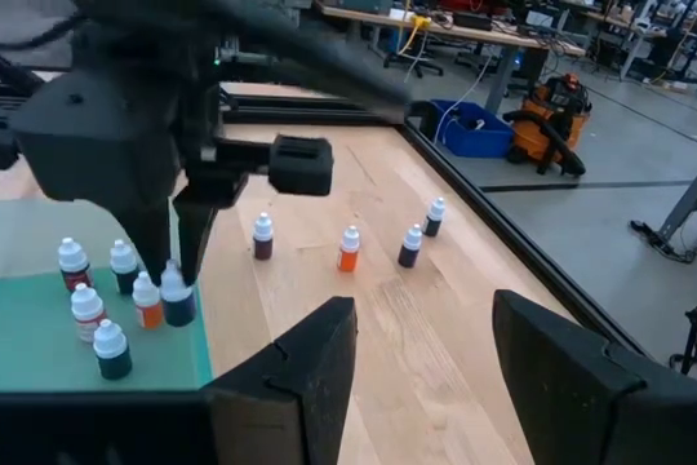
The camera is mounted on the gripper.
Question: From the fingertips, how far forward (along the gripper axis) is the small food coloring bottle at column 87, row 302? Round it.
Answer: 0.15 meters

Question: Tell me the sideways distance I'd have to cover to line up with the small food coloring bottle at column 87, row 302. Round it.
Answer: left: 0.21 meters

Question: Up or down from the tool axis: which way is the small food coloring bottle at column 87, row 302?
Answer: down

